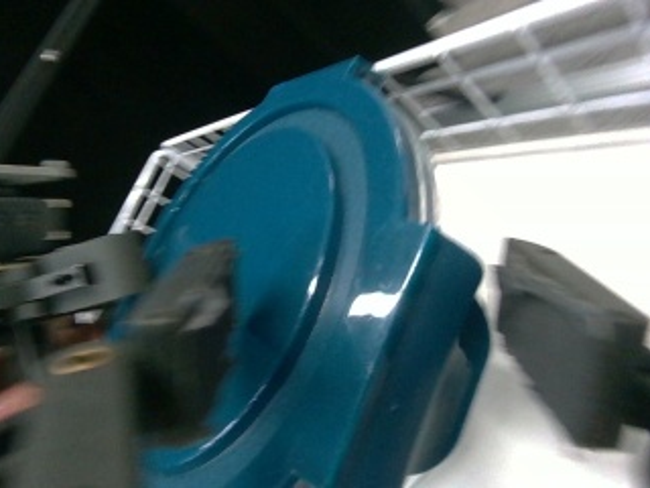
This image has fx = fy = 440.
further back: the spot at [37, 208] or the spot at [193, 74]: spot at [193, 74]
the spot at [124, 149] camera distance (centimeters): 109.6
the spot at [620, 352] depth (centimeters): 6.1
